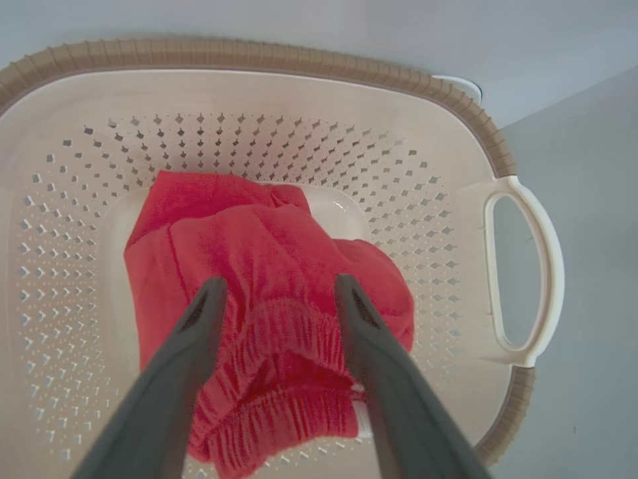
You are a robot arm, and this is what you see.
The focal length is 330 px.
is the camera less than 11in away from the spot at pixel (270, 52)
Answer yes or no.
yes
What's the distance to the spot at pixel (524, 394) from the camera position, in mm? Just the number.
177
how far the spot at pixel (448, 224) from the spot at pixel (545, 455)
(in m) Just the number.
0.415
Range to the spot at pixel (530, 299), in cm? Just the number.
42.6
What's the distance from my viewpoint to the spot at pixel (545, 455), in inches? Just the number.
17.0
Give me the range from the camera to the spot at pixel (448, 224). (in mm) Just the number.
210
